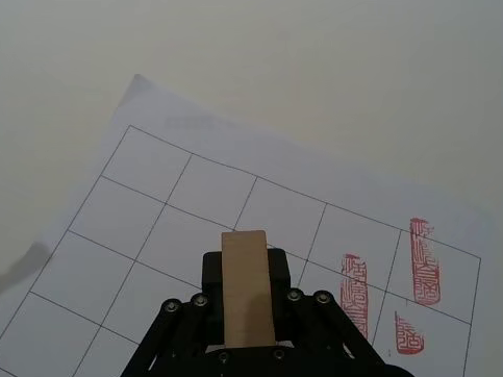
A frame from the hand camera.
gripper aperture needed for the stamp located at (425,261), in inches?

Roughly 0.5 inches.

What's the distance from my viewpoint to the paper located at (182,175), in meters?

Its depth is about 0.228 meters.

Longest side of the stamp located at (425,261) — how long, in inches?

That's around 1.6 inches.

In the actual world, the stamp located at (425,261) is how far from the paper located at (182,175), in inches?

Around 5.3 inches, point to point.

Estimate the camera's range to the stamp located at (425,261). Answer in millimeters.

It's roughly 205 millimeters from the lens.

